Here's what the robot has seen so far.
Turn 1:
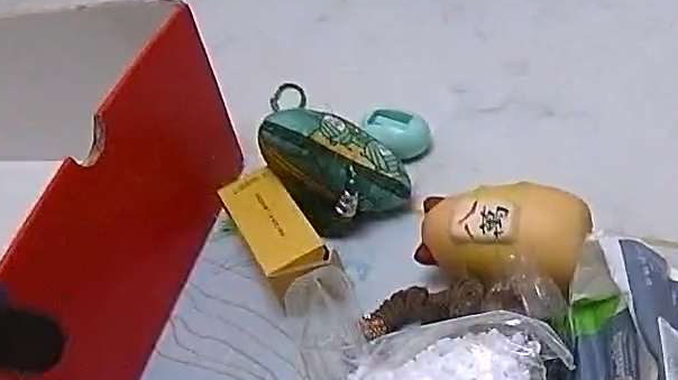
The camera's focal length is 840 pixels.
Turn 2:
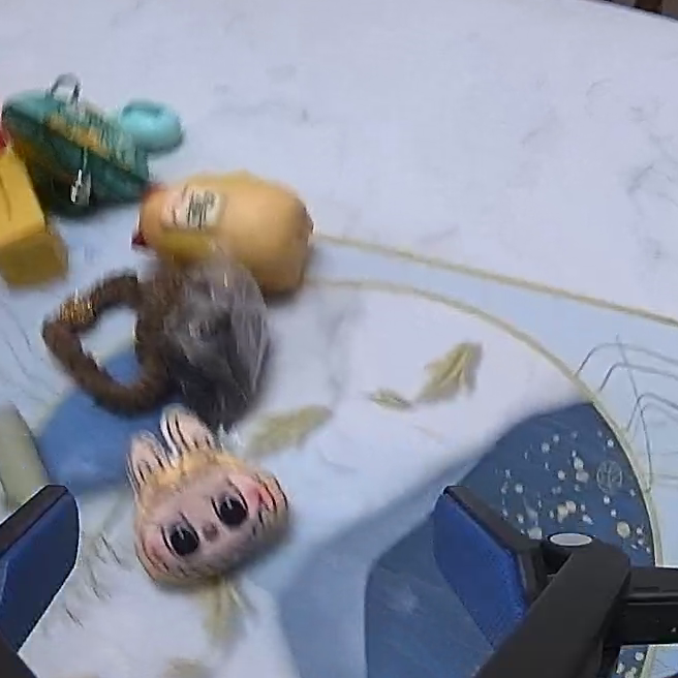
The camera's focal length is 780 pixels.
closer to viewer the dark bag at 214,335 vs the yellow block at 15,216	dark bag
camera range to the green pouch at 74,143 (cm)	36.3
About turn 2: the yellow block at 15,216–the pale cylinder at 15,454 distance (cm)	12.5
